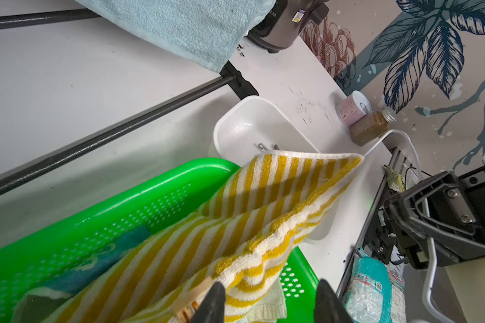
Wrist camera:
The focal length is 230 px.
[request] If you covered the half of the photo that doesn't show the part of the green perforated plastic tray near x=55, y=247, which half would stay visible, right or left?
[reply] Left.
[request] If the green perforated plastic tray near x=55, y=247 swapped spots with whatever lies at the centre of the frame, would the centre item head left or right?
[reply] Left.
